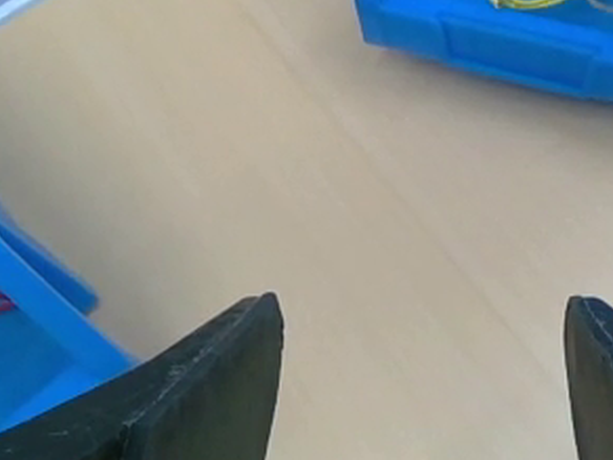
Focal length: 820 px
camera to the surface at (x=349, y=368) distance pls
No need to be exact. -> ~36 cm.
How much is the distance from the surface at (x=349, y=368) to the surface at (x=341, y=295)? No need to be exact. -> ~3 cm.
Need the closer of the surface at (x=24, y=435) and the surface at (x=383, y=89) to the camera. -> The surface at (x=24, y=435).
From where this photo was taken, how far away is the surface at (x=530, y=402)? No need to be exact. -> ~34 cm.
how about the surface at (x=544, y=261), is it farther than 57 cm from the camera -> No.
